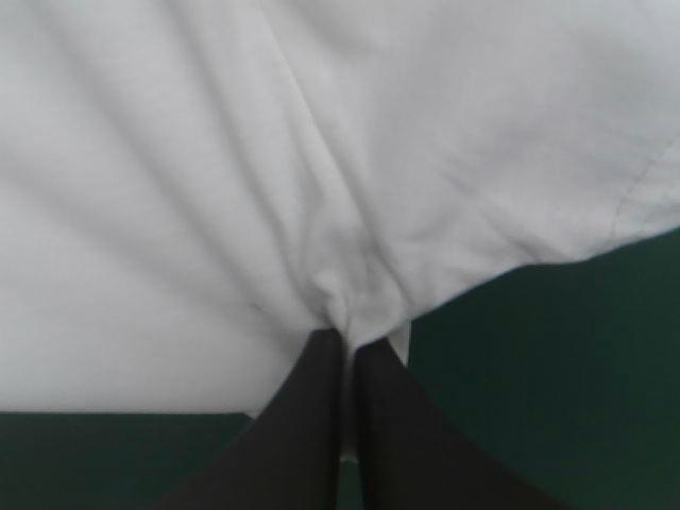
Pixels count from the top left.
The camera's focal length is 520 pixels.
**Given pixel [629, 395] and the T-shirt located at [318, 159], return the one closer to the camera.
(1) the T-shirt located at [318, 159]
(2) pixel [629, 395]**
(1) the T-shirt located at [318, 159]

**Give an estimate of the distance between pixel [522, 313] and the T-shirt located at [318, 159].
(1) 0.04 m
(2) 0.12 m
(3) 0.07 m**
(3) 0.07 m

**How far does pixel [629, 395] sit from pixel [440, 427]?
(1) 0.41 m
(2) 0.25 m
(3) 0.15 m
(4) 0.09 m**
(4) 0.09 m

**How far is pixel [35, 135] from me, looking through this camera?
(1) 0.12 m
(2) 0.03 m
(3) 0.06 m
(4) 0.23 m**
(1) 0.12 m

